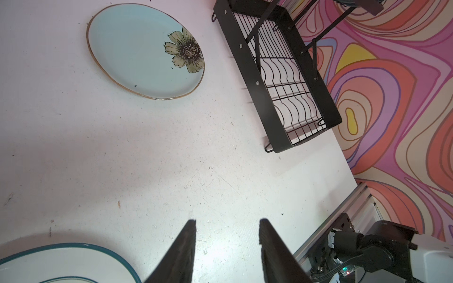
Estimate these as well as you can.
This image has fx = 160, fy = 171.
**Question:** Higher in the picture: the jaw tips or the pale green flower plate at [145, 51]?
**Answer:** The pale green flower plate at [145, 51]

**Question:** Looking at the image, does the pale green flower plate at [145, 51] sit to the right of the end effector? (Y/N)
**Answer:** N

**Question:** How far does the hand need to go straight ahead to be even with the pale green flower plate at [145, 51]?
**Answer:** 28.8 centimeters

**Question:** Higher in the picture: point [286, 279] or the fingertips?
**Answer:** The fingertips

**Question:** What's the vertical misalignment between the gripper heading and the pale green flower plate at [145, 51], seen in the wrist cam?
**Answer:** Up by 9.2 centimeters

